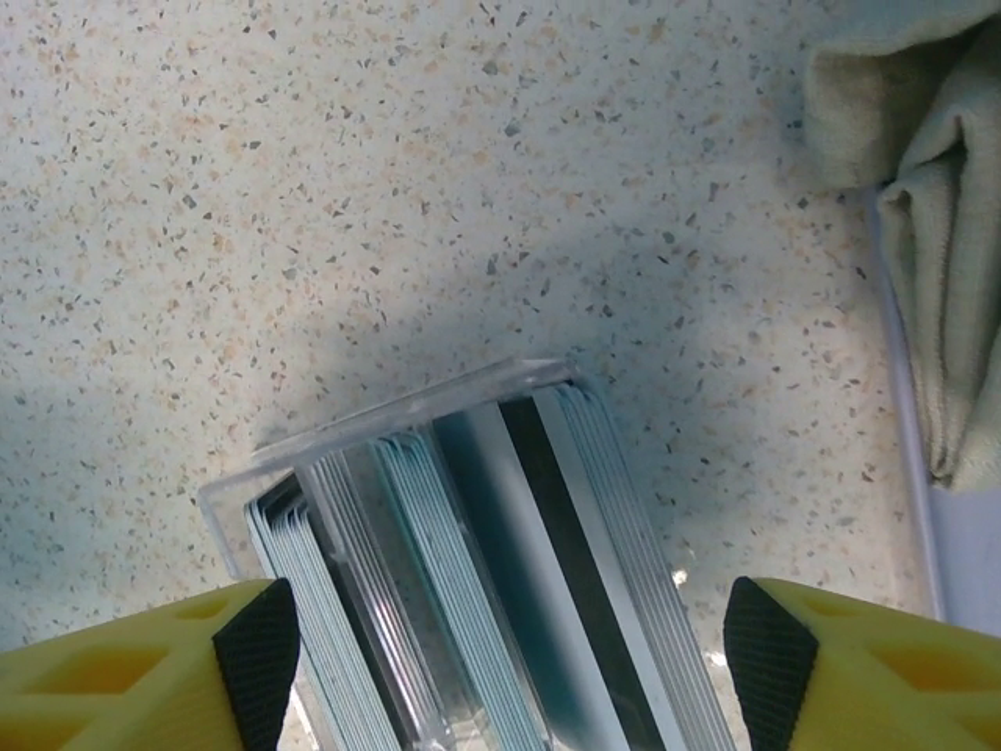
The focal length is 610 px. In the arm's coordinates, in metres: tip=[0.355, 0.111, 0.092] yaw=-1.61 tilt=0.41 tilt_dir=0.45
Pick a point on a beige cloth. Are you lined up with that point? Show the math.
Beige cloth: pixel (923, 235)
Spot straight below the gripper: (531, 561)
Offset right in the image ≈ 0.075 m
Offset up in the image ≈ 0.060 m
Image right, in the arm's axes = (cos(yaw), sin(yaw)) = (cos(-1.61), sin(-1.61)) = (-0.039, -0.999)
Image up, in the arm's axes = (-sin(yaw), cos(yaw)) = (0.999, -0.039)
Move = offset right × image right + offset up × image up = 0.075 × (-0.039, -0.999) + 0.060 × (0.999, -0.039) = (0.057, -0.077) m
Target = tip + move = (0.355, 0.111) + (0.057, -0.077) = (0.412, 0.034) m
Distance to move = √(0.057² + (-0.077)²) = 0.096 m
Lined up (within 0.02 m)? 0.096 ≥ 0.02, so no
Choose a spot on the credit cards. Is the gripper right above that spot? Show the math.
Credit cards: pixel (516, 565)
Spot straight below the gripper: (531, 561)
Offset right in the image ≈ -0.003 m
Offset up in the image ≈ -0.001 m
Image right, in the arm's axes = (cos(yaw), sin(yaw)) = (cos(-1.61), sin(-1.61)) = (-0.039, -0.999)
Image up, in the arm's axes = (-sin(yaw), cos(yaw)) = (0.999, -0.039)
Move = offset right × image right + offset up × image up = -0.003 × (-0.039, -0.999) + (-0.001) × (0.999, -0.039) = (-0.001, 0.003) m
Target = tip + move = (0.355, 0.111) + (-0.001, 0.003) = (0.354, 0.114) m
Distance to move = √((-0.001)² + 0.003²) = 0.003 m
Lined up (within 0.02 m)? 0.003 < 0.02, so yes
